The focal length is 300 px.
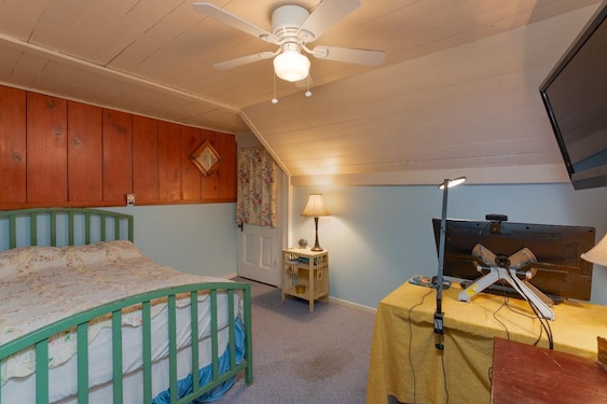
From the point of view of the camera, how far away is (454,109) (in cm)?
215

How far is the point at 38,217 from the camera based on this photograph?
276cm

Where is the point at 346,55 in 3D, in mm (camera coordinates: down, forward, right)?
(-758, 1521, 224)

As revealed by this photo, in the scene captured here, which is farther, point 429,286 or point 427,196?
point 427,196

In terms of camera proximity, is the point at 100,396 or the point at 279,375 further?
the point at 279,375

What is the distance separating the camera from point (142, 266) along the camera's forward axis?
8.62 ft

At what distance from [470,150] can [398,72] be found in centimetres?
89

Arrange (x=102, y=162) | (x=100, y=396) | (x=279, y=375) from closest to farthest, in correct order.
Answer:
(x=100, y=396) < (x=279, y=375) < (x=102, y=162)

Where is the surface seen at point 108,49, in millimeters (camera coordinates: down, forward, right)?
(-991, 1925, -1260)

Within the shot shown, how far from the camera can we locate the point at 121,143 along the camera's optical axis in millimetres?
3315

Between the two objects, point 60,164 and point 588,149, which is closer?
point 588,149

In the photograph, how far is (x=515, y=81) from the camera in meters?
1.85

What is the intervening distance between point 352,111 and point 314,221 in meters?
1.58

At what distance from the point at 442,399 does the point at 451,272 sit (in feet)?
2.17

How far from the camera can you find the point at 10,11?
1559 millimetres

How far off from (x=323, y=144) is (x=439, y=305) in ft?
6.69

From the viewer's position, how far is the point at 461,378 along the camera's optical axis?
1455mm

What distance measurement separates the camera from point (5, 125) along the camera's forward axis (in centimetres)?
261

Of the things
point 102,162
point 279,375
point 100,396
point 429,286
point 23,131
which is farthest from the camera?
point 102,162

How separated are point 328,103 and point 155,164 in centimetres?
228

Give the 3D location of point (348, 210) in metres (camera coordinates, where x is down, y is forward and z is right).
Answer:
(0.10, 3.39, 0.52)

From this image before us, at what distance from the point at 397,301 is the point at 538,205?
158 cm

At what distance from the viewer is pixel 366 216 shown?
3253mm
